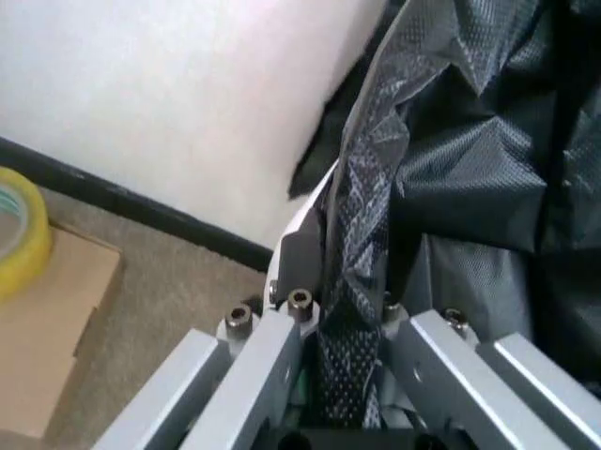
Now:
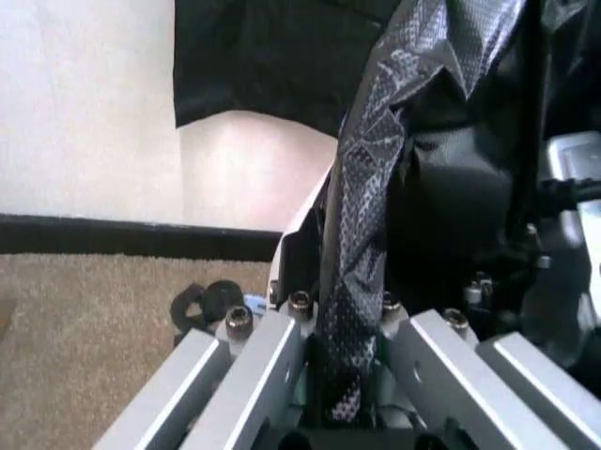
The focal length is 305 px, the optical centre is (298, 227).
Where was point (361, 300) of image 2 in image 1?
moved
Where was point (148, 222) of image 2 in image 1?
[233, 233]
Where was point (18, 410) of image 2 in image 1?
[124, 360]
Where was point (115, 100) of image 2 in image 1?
[244, 150]
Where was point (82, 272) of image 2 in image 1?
[173, 253]
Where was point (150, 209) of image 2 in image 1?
[239, 225]
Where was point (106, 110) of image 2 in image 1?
[234, 153]
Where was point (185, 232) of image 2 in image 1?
[259, 251]
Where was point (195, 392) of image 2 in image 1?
on the gripper
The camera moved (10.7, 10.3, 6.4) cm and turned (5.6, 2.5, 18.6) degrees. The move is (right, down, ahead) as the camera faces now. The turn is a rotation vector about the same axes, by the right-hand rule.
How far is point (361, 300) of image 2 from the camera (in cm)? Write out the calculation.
Match in image 1: it moved, so can't triangulate
Estimated depth ≈ 8.5 cm
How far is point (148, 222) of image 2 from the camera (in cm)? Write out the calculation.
Match in image 1: (233, 233)
Lens distortion: small
Without the rotation = (233, 233) rotated by (-5.6, -2.5, -18.6) degrees = (229, 286)
Disparity in x = 229 - 148 = 81 px
Pixels from centre = 229 - 298 = -69 px
Depth = (focal length · move right - pixels from centre · move ahead) / disparity = (305 · 10.7 - (-69) · 6.4) / 81 = (3263.5 - (-441.6)) / 81 = 3705.1 / 81 = 45.7 cm
